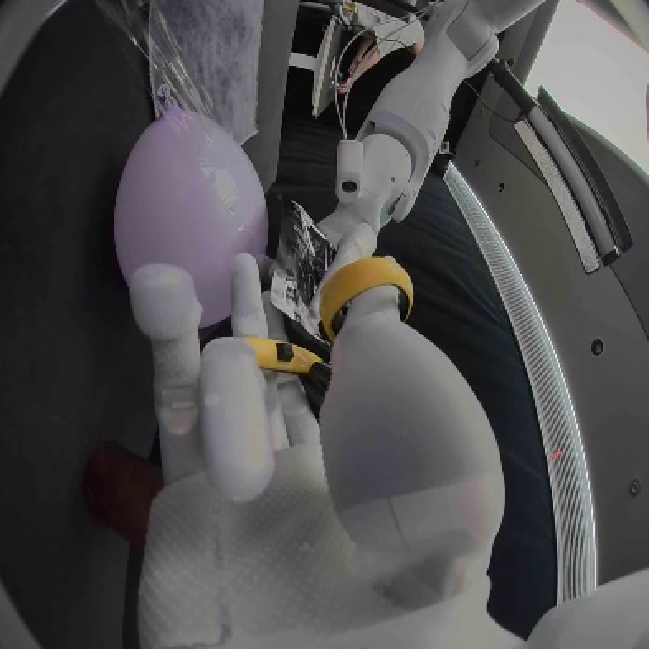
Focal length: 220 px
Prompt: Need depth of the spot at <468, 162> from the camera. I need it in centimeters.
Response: 209 centimeters

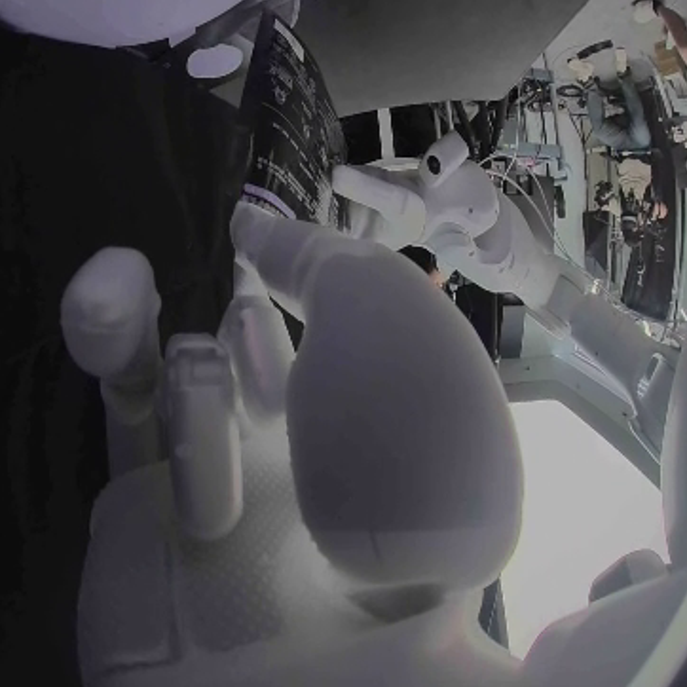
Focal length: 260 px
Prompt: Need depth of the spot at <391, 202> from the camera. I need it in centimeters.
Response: 21 centimeters

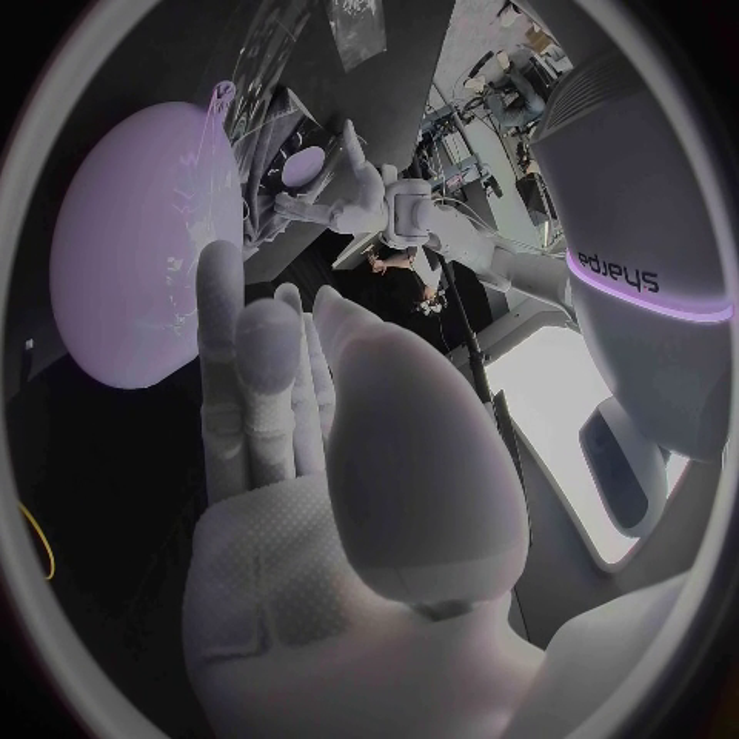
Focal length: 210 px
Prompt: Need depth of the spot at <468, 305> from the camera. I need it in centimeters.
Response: 298 centimeters

